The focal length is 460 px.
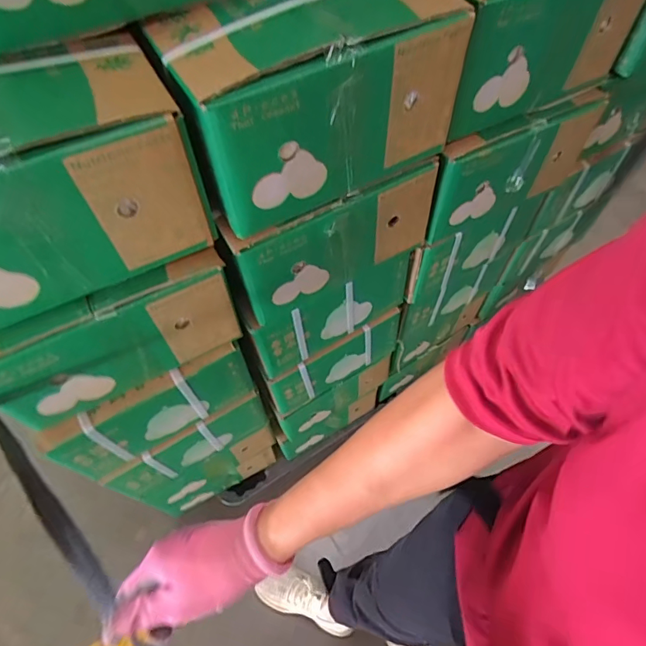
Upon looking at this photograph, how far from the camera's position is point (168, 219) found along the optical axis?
0.437m

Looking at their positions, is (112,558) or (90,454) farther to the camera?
(112,558)

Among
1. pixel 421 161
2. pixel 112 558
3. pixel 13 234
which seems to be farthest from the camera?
pixel 112 558

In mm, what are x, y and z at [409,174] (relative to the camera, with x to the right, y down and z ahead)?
(104, -178, 553)

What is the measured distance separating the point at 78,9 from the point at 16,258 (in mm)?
214

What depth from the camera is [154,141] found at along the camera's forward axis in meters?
0.366

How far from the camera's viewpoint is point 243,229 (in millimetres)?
481

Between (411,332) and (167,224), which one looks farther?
(411,332)

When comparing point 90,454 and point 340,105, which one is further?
point 90,454

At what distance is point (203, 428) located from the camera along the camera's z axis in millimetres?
760

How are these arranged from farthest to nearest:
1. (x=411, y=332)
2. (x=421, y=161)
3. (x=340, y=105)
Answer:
(x=411, y=332)
(x=421, y=161)
(x=340, y=105)

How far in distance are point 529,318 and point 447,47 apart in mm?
296

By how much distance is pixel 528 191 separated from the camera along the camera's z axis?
2.380 ft

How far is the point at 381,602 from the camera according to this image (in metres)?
0.703

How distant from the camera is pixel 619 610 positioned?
0.204 meters

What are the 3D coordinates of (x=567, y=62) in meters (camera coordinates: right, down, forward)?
(0.304, -0.323, 0.566)

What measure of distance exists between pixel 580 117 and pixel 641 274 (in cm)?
52.6

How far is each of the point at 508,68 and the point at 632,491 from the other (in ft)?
1.566

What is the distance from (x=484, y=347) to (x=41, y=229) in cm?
35.7

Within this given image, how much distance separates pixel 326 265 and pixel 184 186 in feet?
0.743

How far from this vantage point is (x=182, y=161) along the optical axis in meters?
0.393

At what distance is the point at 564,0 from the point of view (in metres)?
0.484

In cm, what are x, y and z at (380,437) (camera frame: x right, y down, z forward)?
(4.3, 8.6, 34.9)
